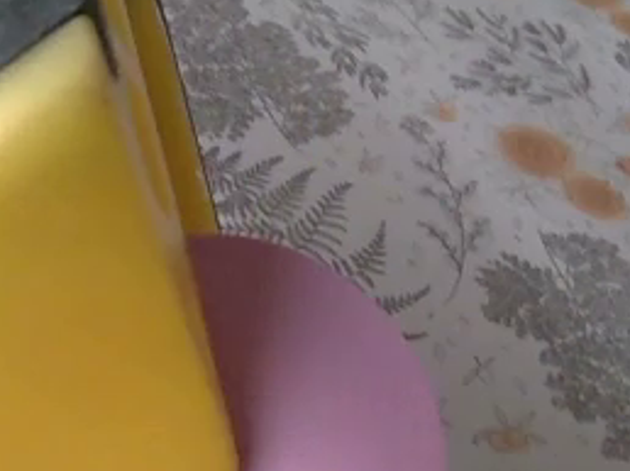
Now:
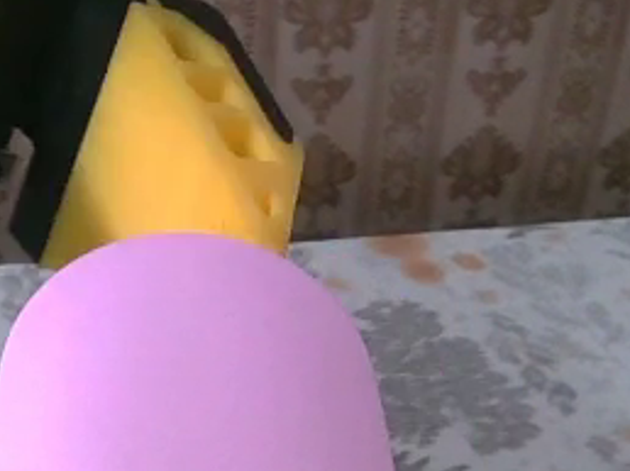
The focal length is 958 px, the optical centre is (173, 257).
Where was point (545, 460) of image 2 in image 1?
[359, 145]
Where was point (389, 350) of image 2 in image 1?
[192, 39]
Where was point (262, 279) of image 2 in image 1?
moved
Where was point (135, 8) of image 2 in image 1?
moved
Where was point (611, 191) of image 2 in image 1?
out of view
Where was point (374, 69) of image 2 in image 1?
out of view
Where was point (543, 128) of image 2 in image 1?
out of view
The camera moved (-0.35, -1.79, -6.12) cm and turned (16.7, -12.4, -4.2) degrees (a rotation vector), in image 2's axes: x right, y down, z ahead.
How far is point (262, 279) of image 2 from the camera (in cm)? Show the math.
Same point in image 1: it moved, so can't triangulate
Depth by eye: about 10.3 cm
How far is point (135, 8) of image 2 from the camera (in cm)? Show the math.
Same point in image 1: it moved, so can't triangulate
Depth by eye: about 17.0 cm
